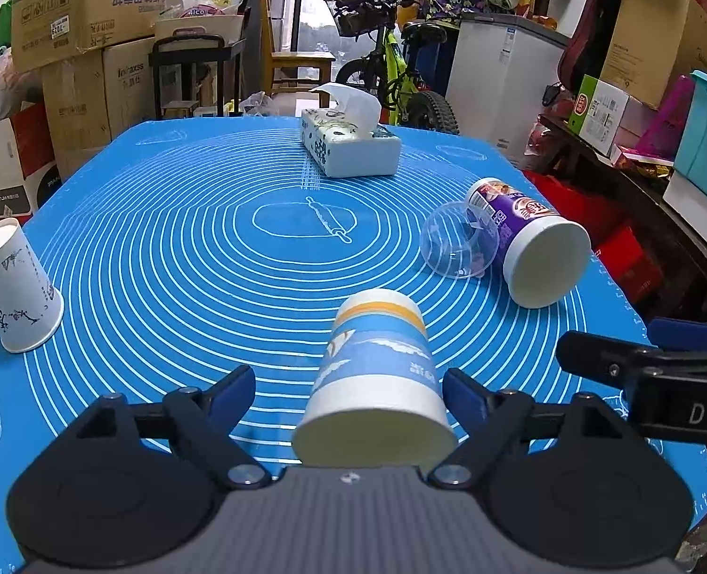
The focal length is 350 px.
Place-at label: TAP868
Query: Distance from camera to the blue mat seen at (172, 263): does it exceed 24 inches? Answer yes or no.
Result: no
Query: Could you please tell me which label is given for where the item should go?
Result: The label given is TAP868.
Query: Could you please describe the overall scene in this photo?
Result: A dark gripper reaches over a table covered with a blue mat printed with white rings, with a blue and white paper cup between its jaws. Other cups, a clear plastic item and a tissue box are also on the mat. Behind the table are cardboard boxes, a wooden chair, a green bicycle and other household clutter.
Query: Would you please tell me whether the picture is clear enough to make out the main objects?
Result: Yes, the picture is reasonably sharp and well lit, so the main objects are easy to make out.
